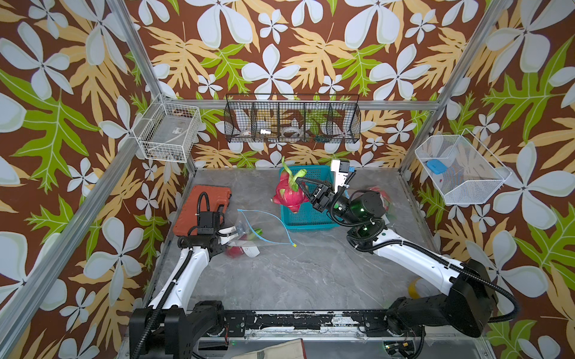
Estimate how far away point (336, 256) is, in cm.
91.9
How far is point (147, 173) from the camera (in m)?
0.868
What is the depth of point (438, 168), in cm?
86.8
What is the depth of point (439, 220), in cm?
97.5
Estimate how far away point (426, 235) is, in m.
0.997
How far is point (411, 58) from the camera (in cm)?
81.3
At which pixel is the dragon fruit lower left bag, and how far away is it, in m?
(235, 251), 0.825 m
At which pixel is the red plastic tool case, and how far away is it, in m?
(217, 197), 1.035 m
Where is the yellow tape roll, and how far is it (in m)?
(414, 292), 0.785 m
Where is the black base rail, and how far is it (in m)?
(240, 322), 0.756 m
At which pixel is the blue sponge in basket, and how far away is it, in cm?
(435, 165), 87.5 cm
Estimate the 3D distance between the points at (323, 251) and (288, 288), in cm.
21.0
